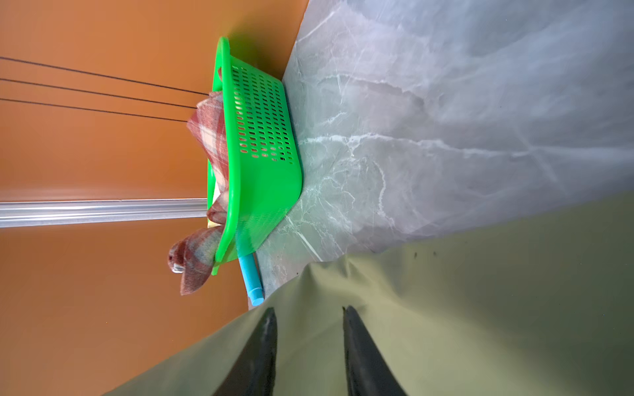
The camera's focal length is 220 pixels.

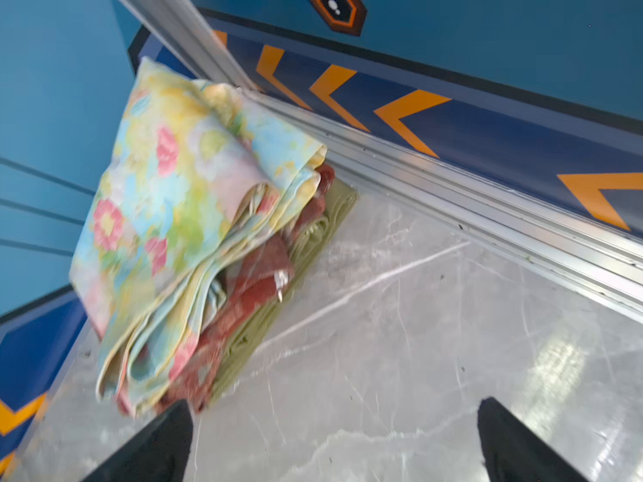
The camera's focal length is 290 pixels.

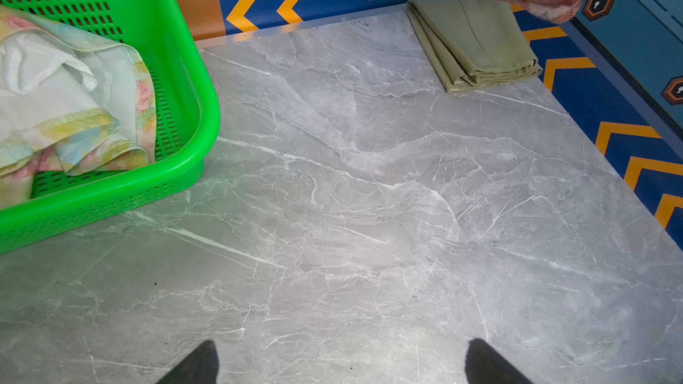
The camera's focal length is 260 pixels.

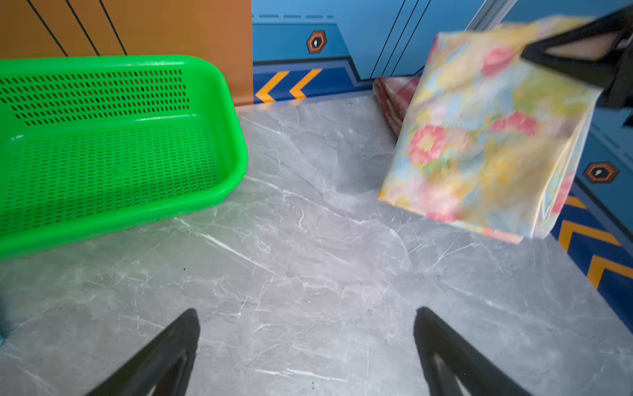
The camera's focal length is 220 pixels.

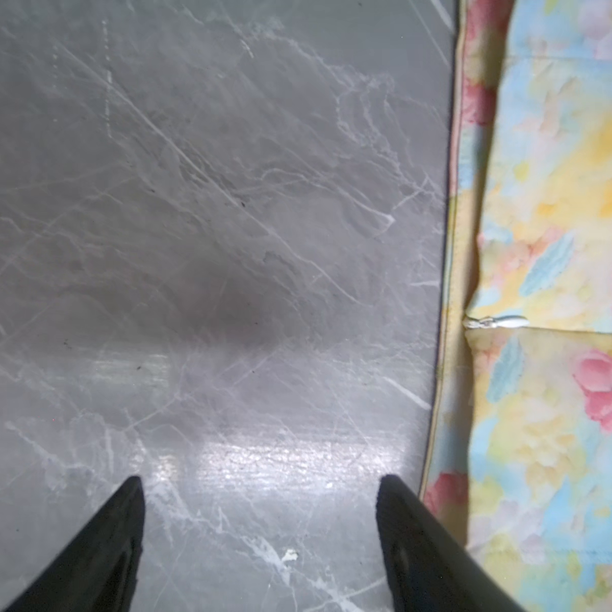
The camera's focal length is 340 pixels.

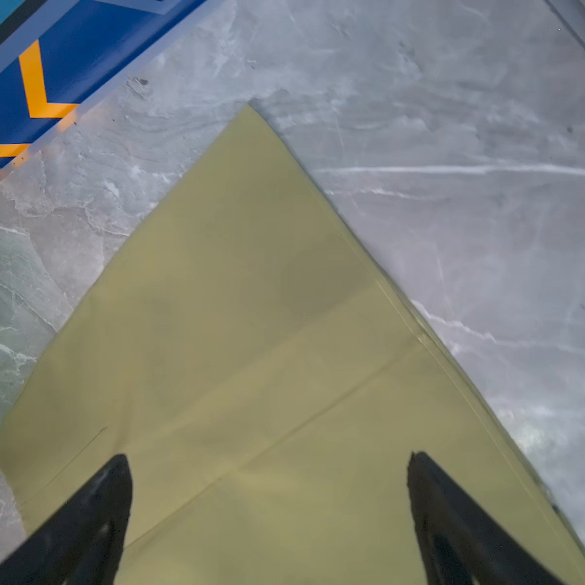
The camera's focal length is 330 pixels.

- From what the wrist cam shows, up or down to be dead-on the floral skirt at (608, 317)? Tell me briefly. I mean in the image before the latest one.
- Nudge it up.
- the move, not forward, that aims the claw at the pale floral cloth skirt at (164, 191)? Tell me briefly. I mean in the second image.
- Move 0.132 m to the left and 0.022 m up.
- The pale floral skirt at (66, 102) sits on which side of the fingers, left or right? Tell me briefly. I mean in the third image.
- Should be left.
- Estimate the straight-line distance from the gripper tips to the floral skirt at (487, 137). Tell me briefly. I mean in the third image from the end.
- About 0.277 m straight-line.
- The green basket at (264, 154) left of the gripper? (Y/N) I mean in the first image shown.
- Y
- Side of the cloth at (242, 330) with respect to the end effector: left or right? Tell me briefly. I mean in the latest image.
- It's left for the cloth at (242, 330).
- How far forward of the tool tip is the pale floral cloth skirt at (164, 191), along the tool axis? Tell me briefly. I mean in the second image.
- It's 0.165 m.
